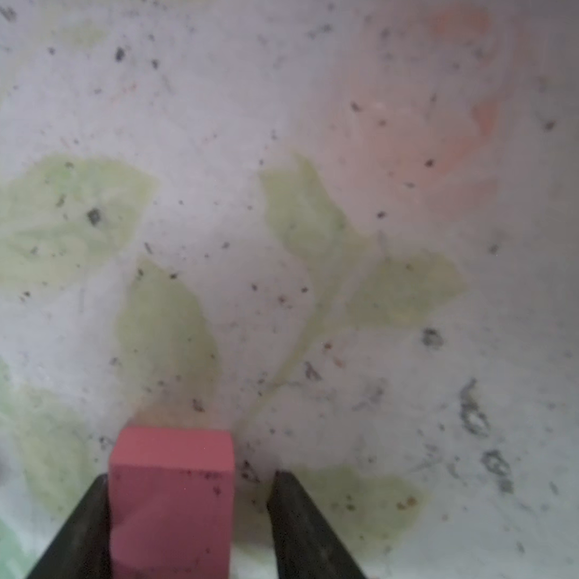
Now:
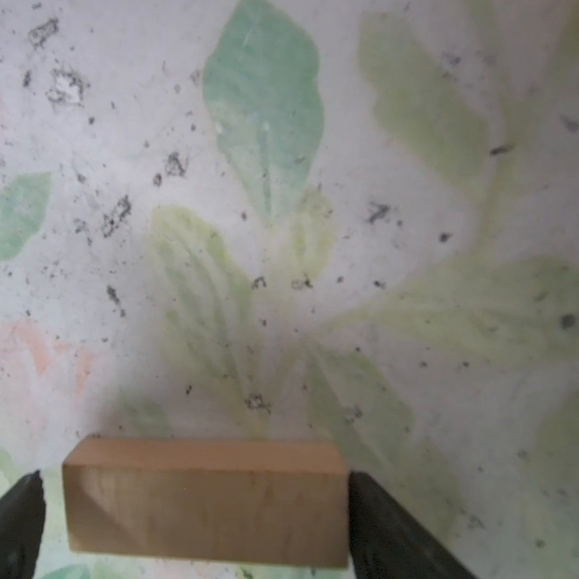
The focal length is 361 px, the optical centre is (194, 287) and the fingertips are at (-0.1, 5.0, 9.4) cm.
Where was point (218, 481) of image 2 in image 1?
out of view
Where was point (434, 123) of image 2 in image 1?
out of view
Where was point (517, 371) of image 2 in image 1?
[74, 283]
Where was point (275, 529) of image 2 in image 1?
out of view
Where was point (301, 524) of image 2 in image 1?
out of view
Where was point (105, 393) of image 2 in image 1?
out of view
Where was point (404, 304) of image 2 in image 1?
out of view
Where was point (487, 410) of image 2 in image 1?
[65, 330]
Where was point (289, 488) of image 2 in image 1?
out of view
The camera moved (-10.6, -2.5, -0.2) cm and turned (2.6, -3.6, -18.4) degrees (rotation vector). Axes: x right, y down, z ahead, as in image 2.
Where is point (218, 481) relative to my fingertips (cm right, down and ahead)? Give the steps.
Match in image 1: out of view, so can't triangulate
Depth by eye ~ 9.2 cm
Right of the camera ~ 0.6 cm
Down from the camera ~ 4.6 cm
Offset = (right, down, depth) - fingertips = (0.6, 4.6, 9.2) - (-0.1, 5.0, 9.4) = (0.7, -0.4, -0.2) cm
Would the fingertips close on that exact spot? yes
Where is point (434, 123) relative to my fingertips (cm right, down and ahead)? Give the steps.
Match in image 1: out of view, so can't triangulate
Depth by eye ~ 9.0 cm
Right of the camera ~ 6.0 cm
Down from the camera ~ -3.8 cm
Offset = (right, down, depth) - fingertips = (6.0, -3.8, 9.0) - (-0.1, 5.0, 9.4) = (6.1, -8.8, -0.4) cm
Would the fingertips close on that exact spot? no
